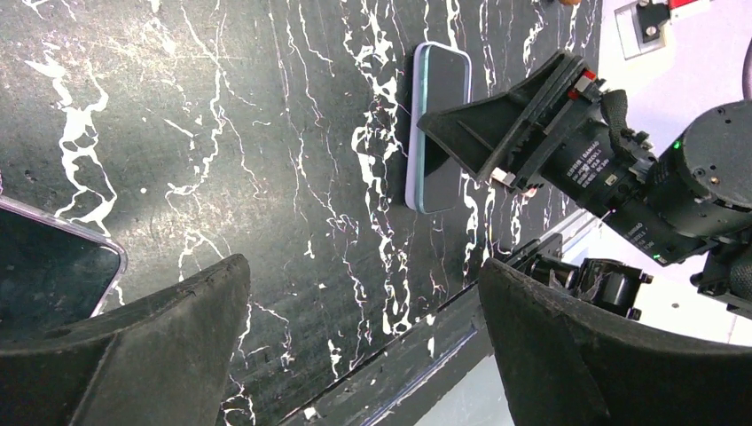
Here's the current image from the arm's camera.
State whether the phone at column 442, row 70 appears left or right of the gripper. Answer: right
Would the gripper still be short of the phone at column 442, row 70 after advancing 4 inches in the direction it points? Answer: yes
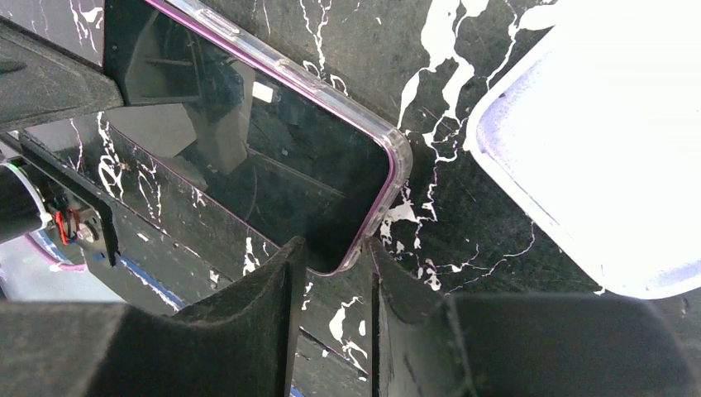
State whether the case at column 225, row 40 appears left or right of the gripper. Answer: left
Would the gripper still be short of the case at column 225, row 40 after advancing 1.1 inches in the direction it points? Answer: yes
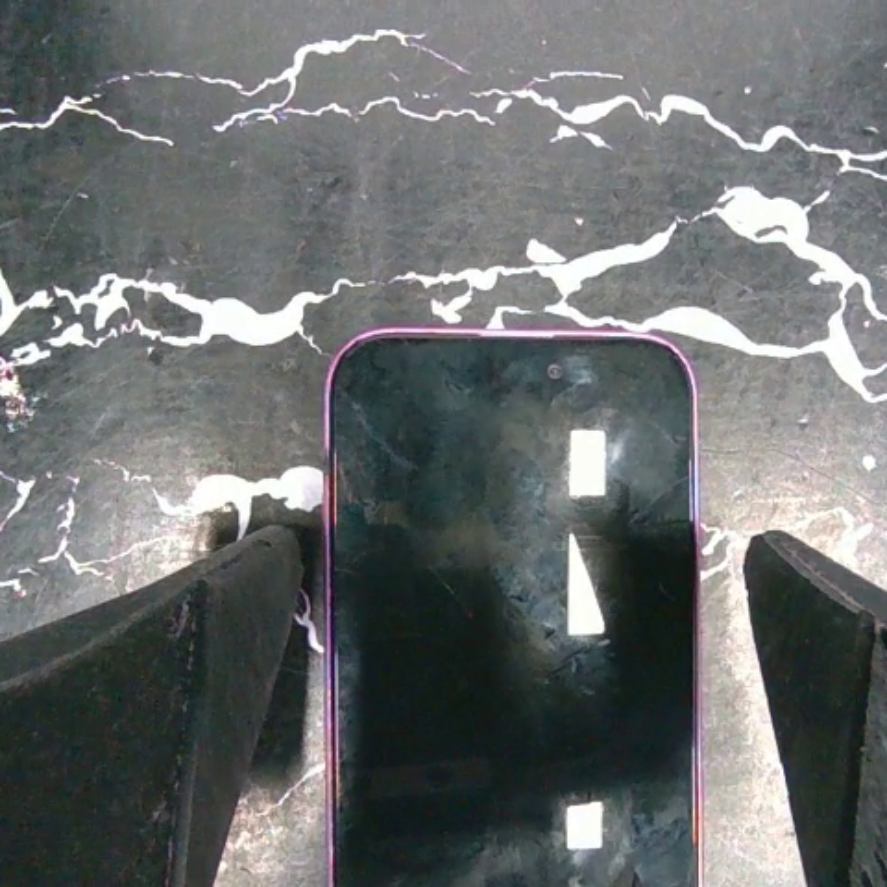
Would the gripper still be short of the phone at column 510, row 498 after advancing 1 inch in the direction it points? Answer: no
